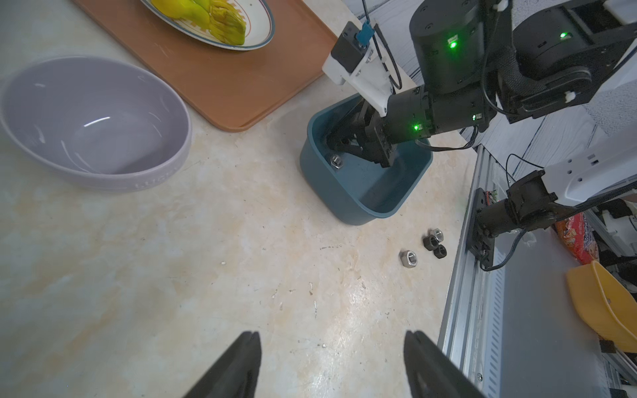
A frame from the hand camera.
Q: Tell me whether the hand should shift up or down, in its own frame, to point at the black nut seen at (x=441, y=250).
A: down
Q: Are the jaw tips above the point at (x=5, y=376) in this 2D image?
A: Yes
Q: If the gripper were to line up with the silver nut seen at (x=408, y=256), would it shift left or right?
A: right
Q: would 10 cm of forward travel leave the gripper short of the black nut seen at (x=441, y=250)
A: Yes
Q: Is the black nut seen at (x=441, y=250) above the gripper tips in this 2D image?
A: Yes
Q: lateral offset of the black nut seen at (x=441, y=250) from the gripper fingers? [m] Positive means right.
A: +0.208
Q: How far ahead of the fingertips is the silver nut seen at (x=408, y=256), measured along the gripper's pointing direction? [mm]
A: 220
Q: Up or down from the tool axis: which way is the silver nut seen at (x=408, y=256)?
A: down
